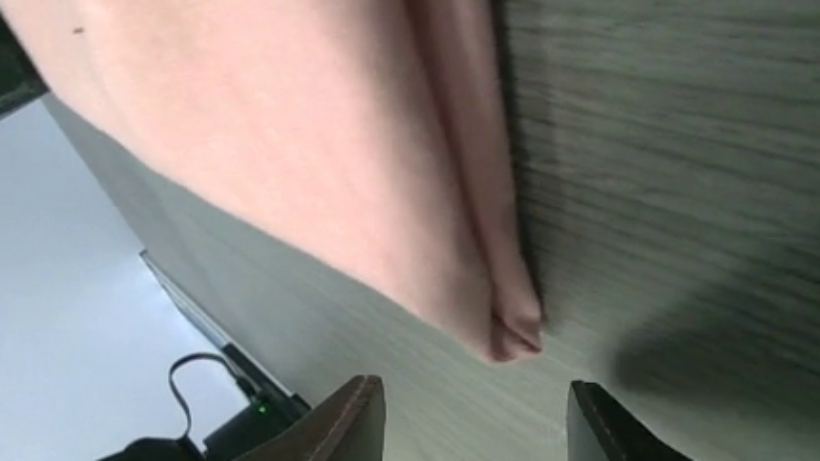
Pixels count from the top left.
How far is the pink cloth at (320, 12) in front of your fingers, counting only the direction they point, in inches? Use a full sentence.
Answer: Depth-wise, along the approach, the pink cloth at (320, 12) lies in front of the fingers by 0.3 in.
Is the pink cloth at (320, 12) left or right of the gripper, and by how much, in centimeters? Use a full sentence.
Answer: Measured sideways from the fingers, the position of the pink cloth at (320, 12) is 1.9 cm to the left.
